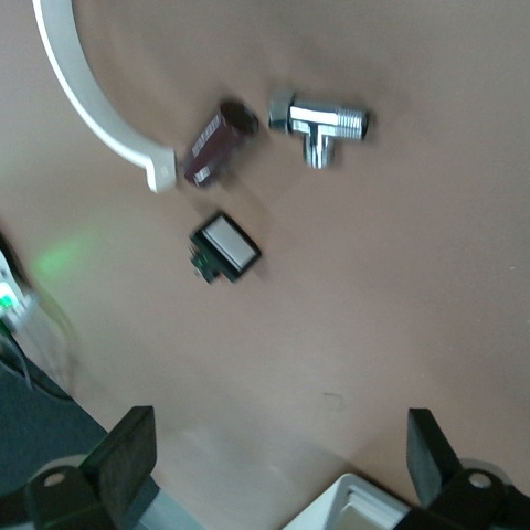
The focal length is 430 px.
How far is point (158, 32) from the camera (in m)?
0.28
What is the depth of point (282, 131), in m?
0.28
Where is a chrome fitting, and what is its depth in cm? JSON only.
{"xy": [322, 122], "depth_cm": 24.2}
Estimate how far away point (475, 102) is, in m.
0.22
